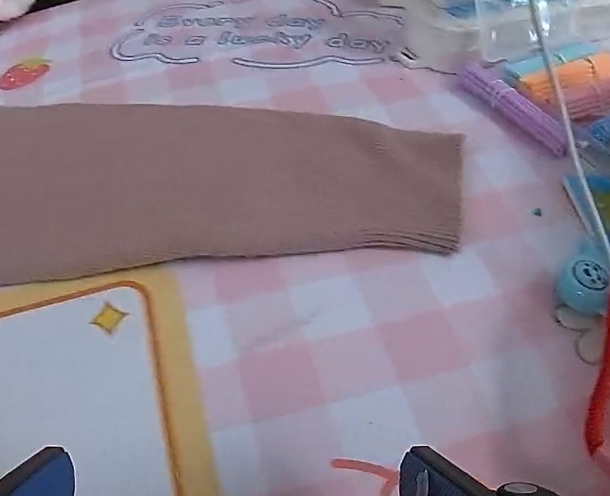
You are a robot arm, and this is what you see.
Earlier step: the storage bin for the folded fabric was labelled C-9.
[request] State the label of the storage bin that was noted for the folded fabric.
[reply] The storage bin was labelled C-9.
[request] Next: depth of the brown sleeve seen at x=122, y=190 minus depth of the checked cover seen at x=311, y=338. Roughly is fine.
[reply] about 5 centimetres
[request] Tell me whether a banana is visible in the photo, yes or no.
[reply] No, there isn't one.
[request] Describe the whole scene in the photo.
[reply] A brown piece of folded fabric, which looks like a sleeve, lies across a pink and white checked cover printed with cartoon-style designs. Bundles of purple, orange and blue material, a clear plastic container and a small light-blue item with a face on it sit toward the right. Dark gripper tips show at the bottom edge.
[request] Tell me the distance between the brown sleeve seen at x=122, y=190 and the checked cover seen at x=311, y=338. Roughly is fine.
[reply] about 12 centimetres
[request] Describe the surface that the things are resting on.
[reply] They are resting on a surface with a pink and white checked pattern and printed decorations.
